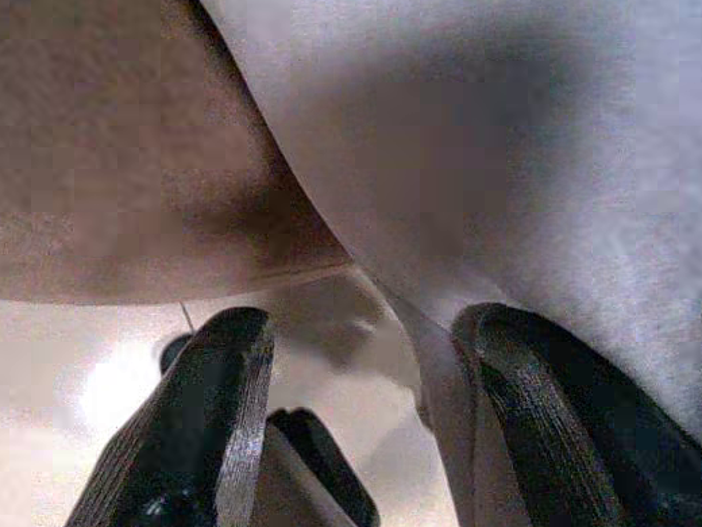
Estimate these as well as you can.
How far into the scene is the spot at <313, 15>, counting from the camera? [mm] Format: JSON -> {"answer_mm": 105}
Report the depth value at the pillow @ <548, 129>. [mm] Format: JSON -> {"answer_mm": 76}
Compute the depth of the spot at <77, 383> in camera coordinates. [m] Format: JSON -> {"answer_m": 0.532}
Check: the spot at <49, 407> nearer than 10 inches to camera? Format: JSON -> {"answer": false}
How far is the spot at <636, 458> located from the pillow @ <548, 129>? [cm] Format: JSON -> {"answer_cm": 4.4}
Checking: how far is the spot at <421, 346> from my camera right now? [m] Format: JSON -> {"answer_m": 0.117}
